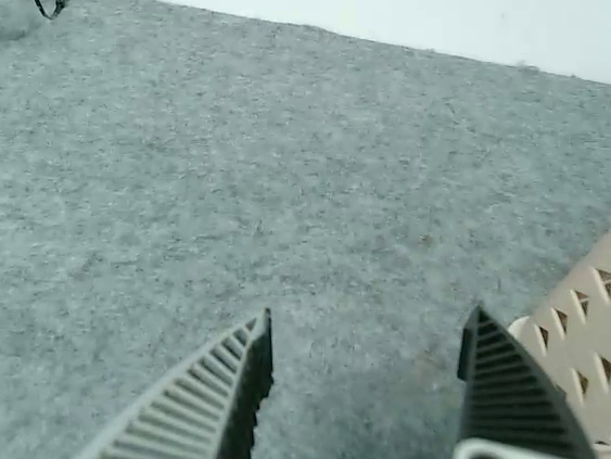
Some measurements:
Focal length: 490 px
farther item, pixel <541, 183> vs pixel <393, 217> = pixel <541, 183>
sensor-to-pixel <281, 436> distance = 218 millimeters
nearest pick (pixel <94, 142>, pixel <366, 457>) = pixel <366, 457>
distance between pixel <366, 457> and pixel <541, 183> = 228 millimeters
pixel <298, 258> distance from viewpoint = 269 millimeters
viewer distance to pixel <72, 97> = 316 millimeters
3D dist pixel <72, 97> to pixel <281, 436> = 243 millimeters
